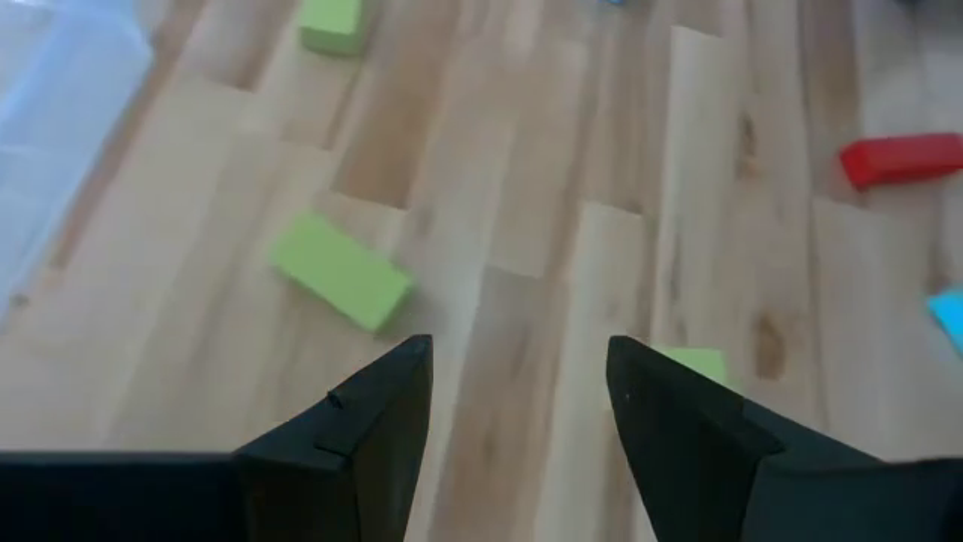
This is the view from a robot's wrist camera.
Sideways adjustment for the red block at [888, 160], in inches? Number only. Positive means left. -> -8.7
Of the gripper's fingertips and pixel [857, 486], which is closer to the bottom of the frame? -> pixel [857, 486]
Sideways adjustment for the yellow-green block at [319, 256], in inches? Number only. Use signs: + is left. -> 3.2
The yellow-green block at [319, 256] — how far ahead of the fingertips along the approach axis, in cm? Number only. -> 10.5
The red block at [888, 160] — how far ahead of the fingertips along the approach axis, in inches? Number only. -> 7.4
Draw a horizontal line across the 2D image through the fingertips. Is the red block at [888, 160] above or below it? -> above
